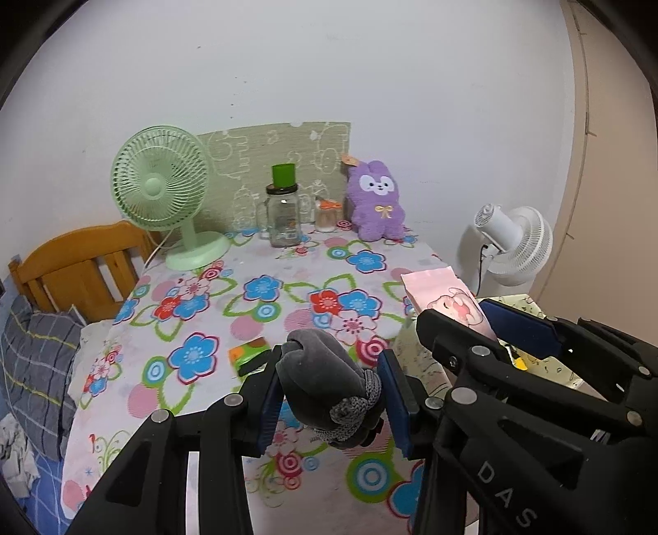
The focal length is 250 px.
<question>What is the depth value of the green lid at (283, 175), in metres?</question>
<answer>Roughly 0.489 m</answer>
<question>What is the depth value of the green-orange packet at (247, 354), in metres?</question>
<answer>Roughly 0.299 m</answer>
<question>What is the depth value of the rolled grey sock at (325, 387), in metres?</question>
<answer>Roughly 0.093 m</answer>
